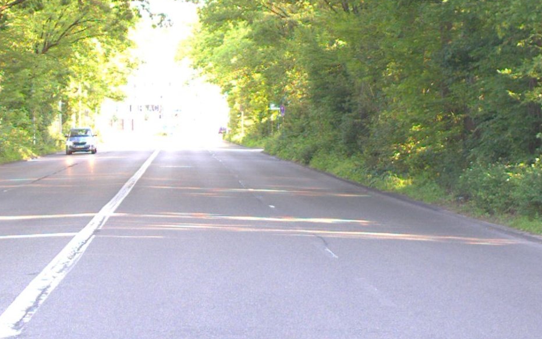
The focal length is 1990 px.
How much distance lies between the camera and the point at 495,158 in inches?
1502

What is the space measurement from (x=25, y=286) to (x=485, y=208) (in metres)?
18.1

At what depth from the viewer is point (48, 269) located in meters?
20.3

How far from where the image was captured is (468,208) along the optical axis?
36.5 m

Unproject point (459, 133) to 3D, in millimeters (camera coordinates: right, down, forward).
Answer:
(4033, -771, 42873)

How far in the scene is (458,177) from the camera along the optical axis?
1671 inches

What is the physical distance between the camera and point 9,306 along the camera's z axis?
16234 millimetres

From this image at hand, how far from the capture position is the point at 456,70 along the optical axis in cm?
4457

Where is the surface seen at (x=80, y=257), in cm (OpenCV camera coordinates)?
(-210, 96, 2193)

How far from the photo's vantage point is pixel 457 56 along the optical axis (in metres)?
39.7

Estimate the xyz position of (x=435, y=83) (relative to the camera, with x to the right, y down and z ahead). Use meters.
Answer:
(3.62, -1.90, 44.16)

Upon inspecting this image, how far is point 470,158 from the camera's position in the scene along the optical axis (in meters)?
41.3

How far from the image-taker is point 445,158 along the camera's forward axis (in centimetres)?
4112
